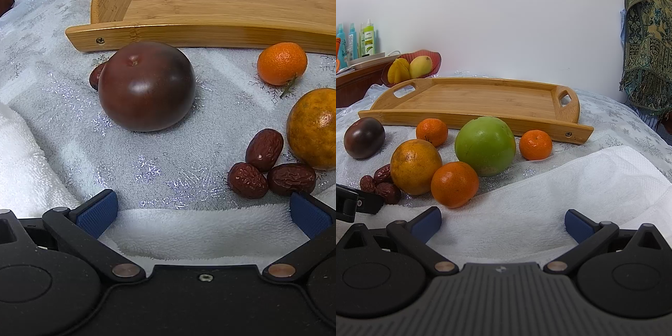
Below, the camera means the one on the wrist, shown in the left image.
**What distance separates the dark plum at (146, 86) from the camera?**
Somewhere near 15.3 cm.

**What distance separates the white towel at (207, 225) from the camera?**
Somewhere near 14.3 cm.

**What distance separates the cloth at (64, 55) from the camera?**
Somewhere near 22.5 cm.

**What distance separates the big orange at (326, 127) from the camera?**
Somewhere near 14.3 cm.

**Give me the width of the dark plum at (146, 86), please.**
Somewhere near 6.4 cm.

